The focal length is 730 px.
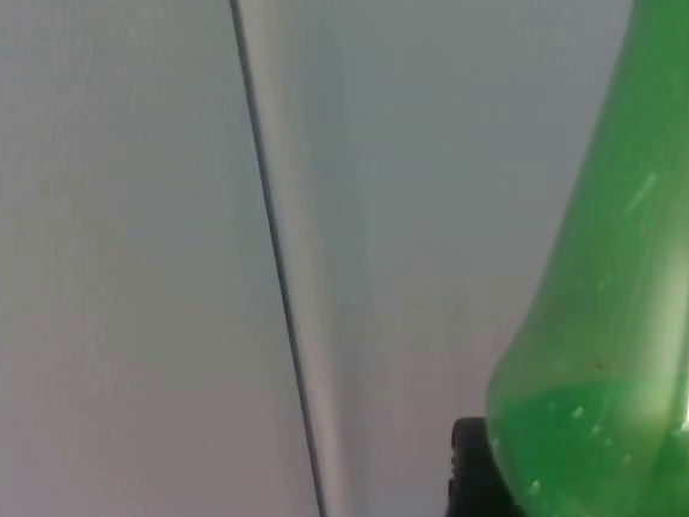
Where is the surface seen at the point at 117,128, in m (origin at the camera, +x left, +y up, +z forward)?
(0.072, 0.041, 0.236)

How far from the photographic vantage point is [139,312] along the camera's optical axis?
0.253 m

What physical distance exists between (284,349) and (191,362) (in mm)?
35

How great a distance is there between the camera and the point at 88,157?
0.769 ft

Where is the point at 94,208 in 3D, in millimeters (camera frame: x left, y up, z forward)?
(80, 16, 239)

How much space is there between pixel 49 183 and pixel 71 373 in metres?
0.064

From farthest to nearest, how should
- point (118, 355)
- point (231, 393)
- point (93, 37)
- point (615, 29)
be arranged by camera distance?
point (615, 29)
point (231, 393)
point (118, 355)
point (93, 37)

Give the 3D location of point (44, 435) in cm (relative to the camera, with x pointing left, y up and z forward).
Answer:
(10.0, -5.9, 24.9)

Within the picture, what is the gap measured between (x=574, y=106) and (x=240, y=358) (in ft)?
0.569

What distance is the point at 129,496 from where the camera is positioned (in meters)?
0.267

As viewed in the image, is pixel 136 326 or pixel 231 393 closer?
pixel 136 326

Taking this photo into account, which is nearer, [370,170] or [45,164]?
[45,164]

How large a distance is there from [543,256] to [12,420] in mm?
218

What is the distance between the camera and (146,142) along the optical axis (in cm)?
24.0

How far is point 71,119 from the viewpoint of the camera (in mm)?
230

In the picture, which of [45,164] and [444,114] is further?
[444,114]

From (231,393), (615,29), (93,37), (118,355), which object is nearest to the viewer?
(93,37)

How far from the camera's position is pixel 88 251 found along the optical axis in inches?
9.50

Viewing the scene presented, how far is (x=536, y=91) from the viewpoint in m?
0.299

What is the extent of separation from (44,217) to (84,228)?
1.2 cm

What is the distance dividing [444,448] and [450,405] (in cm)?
22.4

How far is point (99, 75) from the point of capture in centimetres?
23.0

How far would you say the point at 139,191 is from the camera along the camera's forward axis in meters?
0.243
